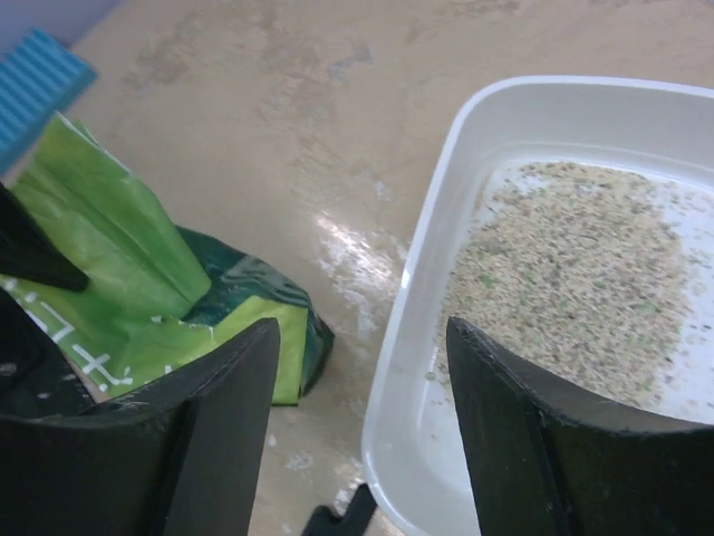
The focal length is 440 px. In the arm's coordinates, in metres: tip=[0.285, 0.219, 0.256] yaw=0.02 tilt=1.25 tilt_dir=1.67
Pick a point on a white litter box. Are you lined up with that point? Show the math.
White litter box: at (650, 128)
Spot straight below the gripper: (426, 395)
Error right in the image: about 0.196 m
Error up in the image: about 0.202 m
Image right, in the arm's axes = (cos(yaw), sin(yaw)) = (cos(0.02), sin(0.02)) = (1.000, 0.020)
Image up, in the arm's axes = (-sin(yaw), cos(yaw)) = (-0.020, 1.000)
Move = error right * image right + error up * image up = 0.196 * (1.000, 0.020) + 0.202 * (-0.020, 1.000) = (0.192, 0.206) m
New position = tip + move = (0.285, 0.219) + (0.192, 0.206) = (0.477, 0.425) m
Length of the move = sqrt(0.192^2 + 0.206^2) = 0.282 m
Lined up (within 0.02 m)? 0.282 >= 0.02, so no
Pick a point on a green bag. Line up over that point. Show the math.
Green bag: at (172, 293)
Spot straight below the gripper: (426, 395)
Error right in the image: about -0.138 m
Error up in the image: about 0.048 m
Image right, in the arm's axes = (cos(yaw), sin(yaw)) = (cos(0.02), sin(0.02)) = (1.000, 0.020)
Image up, in the arm's axes = (-sin(yaw), cos(yaw)) = (-0.020, 1.000)
Move = error right * image right + error up * image up = -0.138 * (1.000, 0.020) + 0.048 * (-0.020, 1.000) = (-0.139, 0.045) m
New position = tip + move = (0.285, 0.219) + (-0.139, 0.045) = (0.146, 0.264) m
Length of the move = sqrt((-0.139)^2 + 0.045^2) = 0.146 m
Already lined up (within 0.02 m)? 0.146 >= 0.02, so no
